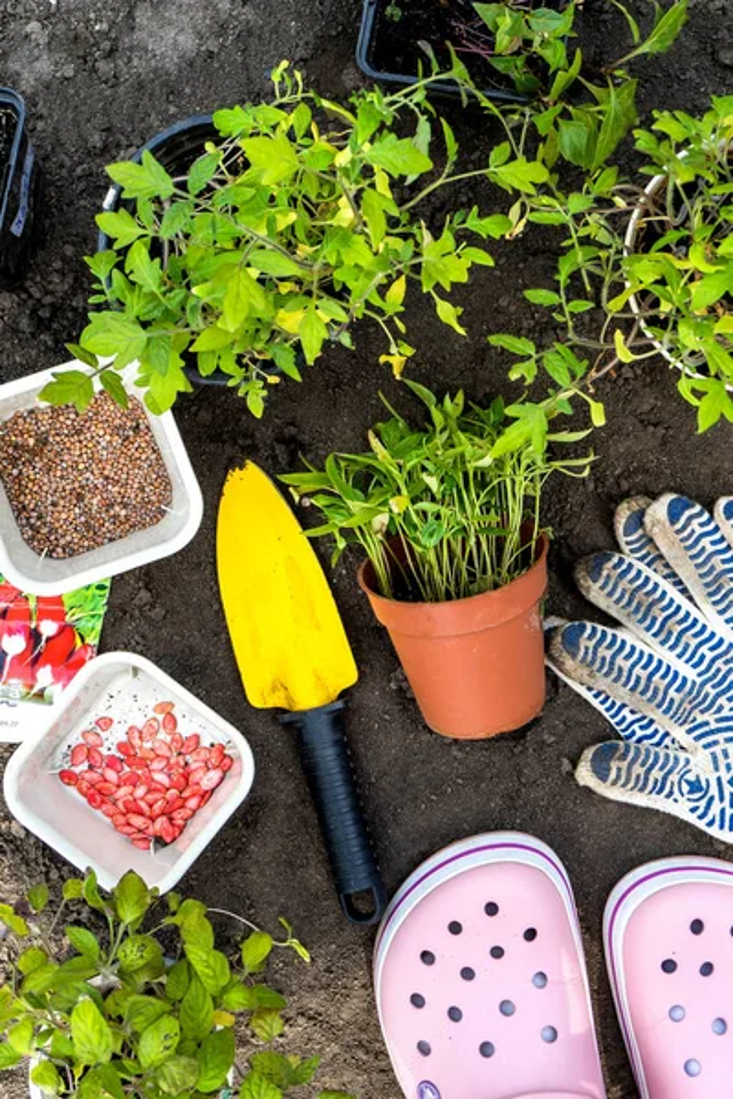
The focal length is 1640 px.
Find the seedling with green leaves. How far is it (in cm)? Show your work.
Location: (281, 244)
Opposite edges: (43, 394), (519, 156)
Span in the image = sqrt((519 - 43)^2 + (394 - 156)^2) = 532 px
Physical span: about 23.5 cm
Depth = focal length * physical span / span in the image = 1640 * 23.5 / 532 = 72.4 cm
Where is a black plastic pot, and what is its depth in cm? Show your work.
Location: (175, 163)
Opposite edges: (169, 127), (193, 383)
Span in the image = sqrt((193 - 169)^2 + (383 - 127)^2) = 257 px
Physical span: about 13.1 cm
Depth = focal length * physical span / span in the image = 1640 * 13.1 / 257 = 83.6 cm
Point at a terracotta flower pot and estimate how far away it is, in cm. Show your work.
Location: (471, 652)
Opposite edges: (360, 585), (543, 684)
Span in the image = sqrt((543 - 360)^2 + (684 - 585)^2) = 208 px
Physical span: about 10.8 cm
Depth = focal length * physical span / span in the image = 1640 * 10.8 / 208 = 85.2 cm
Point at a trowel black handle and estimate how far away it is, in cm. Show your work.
Location: (339, 810)
Opposite edges: (314, 709), (369, 922)
Span in the image = sqrt((369 - 314)^2 + (922 - 709)^2) = 220 px
Physical span: about 12.0 cm
Depth = focal length * physical span / span in the image = 1640 * 12.0 / 220 = 89.5 cm
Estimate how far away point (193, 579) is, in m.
0.914
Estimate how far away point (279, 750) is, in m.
0.923
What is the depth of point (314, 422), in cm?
90.9
